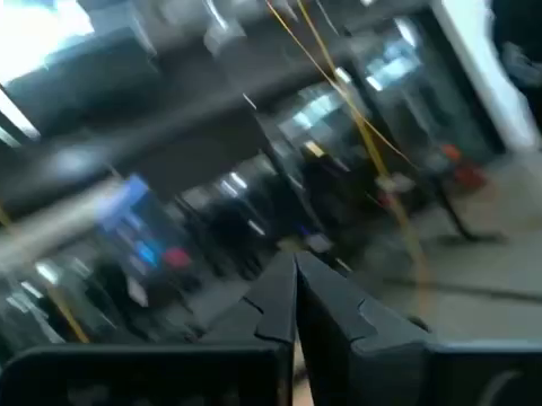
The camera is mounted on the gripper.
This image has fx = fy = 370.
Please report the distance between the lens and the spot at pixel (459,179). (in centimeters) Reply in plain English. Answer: Around 440 cm.
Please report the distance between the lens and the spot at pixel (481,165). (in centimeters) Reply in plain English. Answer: Around 446 cm.
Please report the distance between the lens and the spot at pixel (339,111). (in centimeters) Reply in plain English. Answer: Around 392 cm.
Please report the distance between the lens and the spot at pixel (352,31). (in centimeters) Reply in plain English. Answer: Around 398 cm.
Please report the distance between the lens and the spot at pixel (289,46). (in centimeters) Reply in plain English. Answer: Around 379 cm.
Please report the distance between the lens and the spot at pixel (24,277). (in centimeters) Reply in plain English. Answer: Around 325 cm.
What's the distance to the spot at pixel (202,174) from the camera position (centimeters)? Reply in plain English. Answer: Maybe 358 cm.
